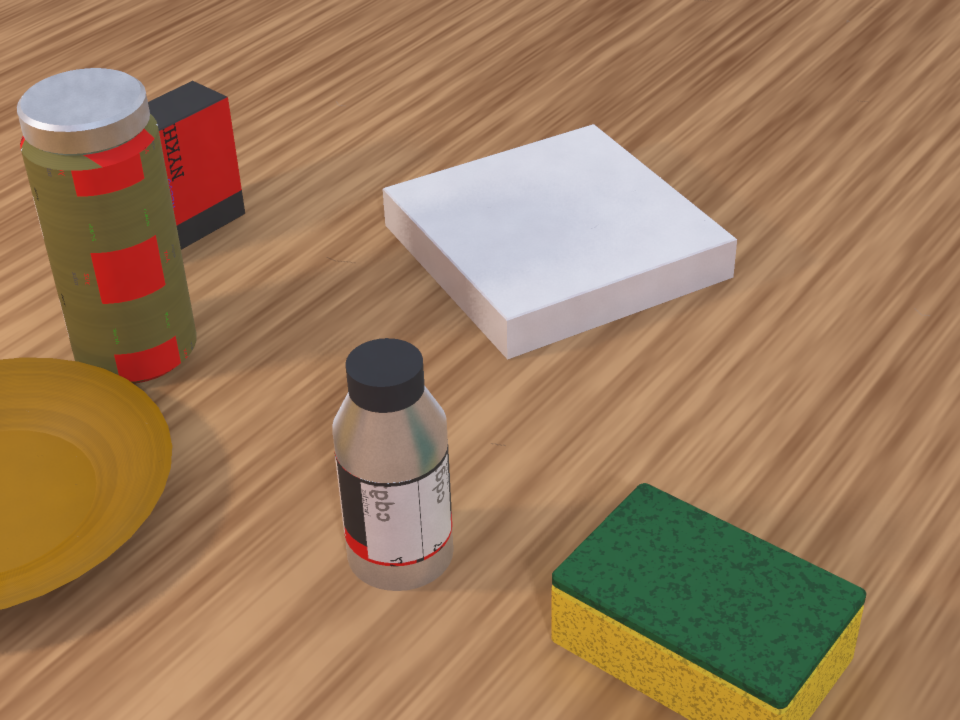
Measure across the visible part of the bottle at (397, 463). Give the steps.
True span ≈ 4.5 cm
Opposite edges: (336, 468), (448, 460)
Span in pixels = √((448 − 336)² + (468 − 460)²) = 112 px
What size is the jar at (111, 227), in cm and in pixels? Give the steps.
True span ≈ 15.2 cm
Opposite edges: (72, 70), (149, 380)
Span in pixels = √((149 − 72)² + (380 − 70)²) = 319 px
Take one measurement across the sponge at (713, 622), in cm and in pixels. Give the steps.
True span ≈ 11.1 cm
Opposite edges: (571, 554), (835, 682)
Span in pixels = √((835 − 571)² + (682 − 554)²) = 293 px
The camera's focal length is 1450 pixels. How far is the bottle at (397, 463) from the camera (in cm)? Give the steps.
Depth = focal length × true span ÷ span in pixels = 1450 × 4.5 ÷ 112 = 58.3 cm
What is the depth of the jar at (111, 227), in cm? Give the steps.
Depth = focal length × true span ÷ span in pixels = 1450 × 15.2 ÷ 319 = 69.1 cm
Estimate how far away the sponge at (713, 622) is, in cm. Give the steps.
Depth = focal length × true span ÷ span in pixels = 1450 × 11.1 ÷ 293 = 54.9 cm
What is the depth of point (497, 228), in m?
0.773
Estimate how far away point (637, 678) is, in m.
0.558
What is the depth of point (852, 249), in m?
0.794
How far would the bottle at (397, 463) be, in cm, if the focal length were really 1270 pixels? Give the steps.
Depth = focal length × true span ÷ span in pixels = 1270 × 4.5 ÷ 112 = 51.0 cm
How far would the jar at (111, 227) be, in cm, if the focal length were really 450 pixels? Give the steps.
Depth = focal length × true span ÷ span in pixels = 450 × 15.2 ÷ 319 = 21.4 cm
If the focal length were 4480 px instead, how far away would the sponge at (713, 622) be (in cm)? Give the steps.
Depth = focal length × true span ÷ span in pixels = 4480 × 11.1 ÷ 293 = 169.7 cm
